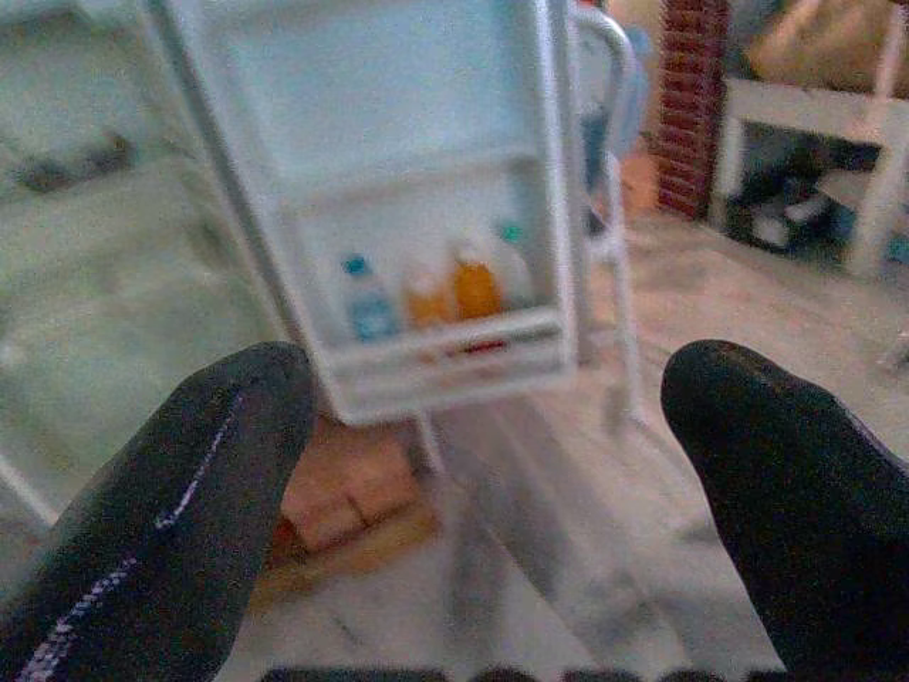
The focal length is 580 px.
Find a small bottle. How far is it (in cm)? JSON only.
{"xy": [371, 311], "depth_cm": 77.4}
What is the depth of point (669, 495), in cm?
98.9
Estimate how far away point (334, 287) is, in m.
0.766
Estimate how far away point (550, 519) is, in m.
0.995
